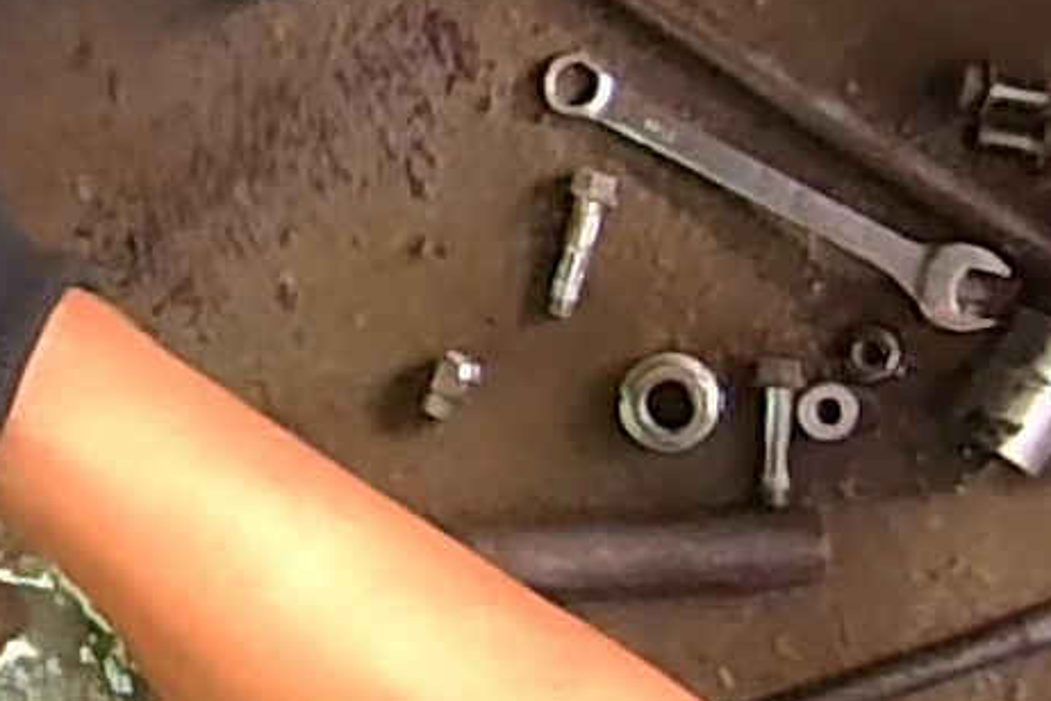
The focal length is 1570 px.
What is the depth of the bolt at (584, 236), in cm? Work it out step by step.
Opposite edges: (594, 168), (563, 322)
Actual size ≈ 6.5 cm
Size in pixels = √((594 − 563)² + (322 − 168)²) = 157 px
Distance = focal length × actual size / size in pixels = 1570 × 6.5 / 157 = 65.0 cm
